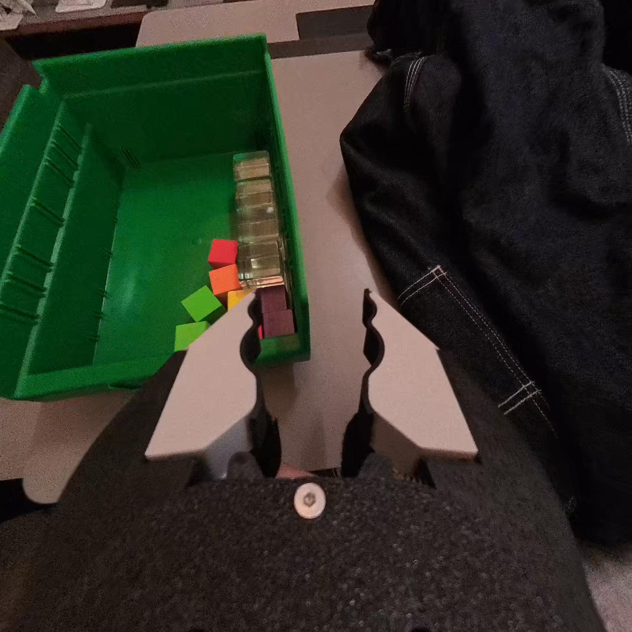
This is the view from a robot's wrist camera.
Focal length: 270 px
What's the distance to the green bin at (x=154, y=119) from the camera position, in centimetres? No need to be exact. Around 29 cm.
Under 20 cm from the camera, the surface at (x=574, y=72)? No
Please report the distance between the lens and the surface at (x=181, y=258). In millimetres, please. Looks like 274 mm.
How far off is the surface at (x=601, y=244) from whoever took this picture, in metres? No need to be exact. I'd say 0.21 m.
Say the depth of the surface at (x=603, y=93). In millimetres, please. Looks like 237 mm.
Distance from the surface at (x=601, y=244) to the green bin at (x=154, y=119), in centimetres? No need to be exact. 44 cm
